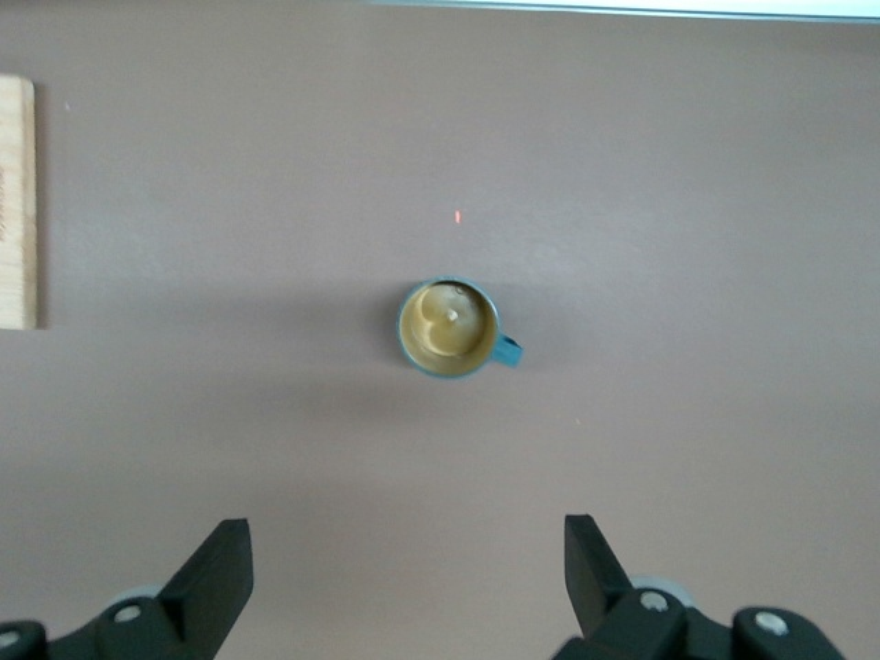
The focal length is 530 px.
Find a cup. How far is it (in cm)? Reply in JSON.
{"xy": [450, 333], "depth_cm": 50.9}
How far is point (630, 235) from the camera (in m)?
0.50
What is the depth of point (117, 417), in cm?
53.3
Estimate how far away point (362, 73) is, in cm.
49.2
